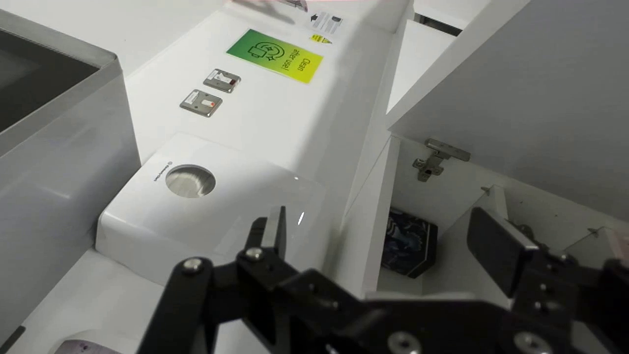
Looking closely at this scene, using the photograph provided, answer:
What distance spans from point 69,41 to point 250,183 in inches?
13.06

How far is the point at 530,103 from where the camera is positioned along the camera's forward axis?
31.8cm

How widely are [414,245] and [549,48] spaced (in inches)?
18.67

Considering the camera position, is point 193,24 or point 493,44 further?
point 193,24

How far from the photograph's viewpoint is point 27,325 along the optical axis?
1.633ft

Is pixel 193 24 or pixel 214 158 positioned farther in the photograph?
pixel 193 24

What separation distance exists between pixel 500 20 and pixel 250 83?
86.8cm

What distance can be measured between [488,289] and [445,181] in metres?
0.19

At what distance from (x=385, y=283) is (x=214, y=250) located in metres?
0.37

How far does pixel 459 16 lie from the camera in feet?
2.82

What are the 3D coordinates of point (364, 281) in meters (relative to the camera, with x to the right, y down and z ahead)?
(0.064, 0.121, 0.387)

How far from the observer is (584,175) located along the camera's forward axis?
451 millimetres

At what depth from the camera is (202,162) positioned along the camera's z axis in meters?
0.61

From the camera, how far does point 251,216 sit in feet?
1.85

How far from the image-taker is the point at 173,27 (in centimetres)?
102.4

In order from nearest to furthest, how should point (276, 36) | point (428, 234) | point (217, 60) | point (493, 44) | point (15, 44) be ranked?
1. point (493, 44)
2. point (15, 44)
3. point (428, 234)
4. point (217, 60)
5. point (276, 36)

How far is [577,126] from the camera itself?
33.4 cm

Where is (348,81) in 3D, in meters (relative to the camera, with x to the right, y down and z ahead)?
(0.134, -0.328, 1.161)

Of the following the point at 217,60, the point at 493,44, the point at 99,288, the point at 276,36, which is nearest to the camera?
the point at 493,44

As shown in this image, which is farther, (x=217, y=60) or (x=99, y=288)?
(x=217, y=60)

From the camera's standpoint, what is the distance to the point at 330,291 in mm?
91

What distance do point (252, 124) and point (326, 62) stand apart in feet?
1.50

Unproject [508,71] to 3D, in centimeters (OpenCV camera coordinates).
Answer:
(16.4, -8.7, 27.7)
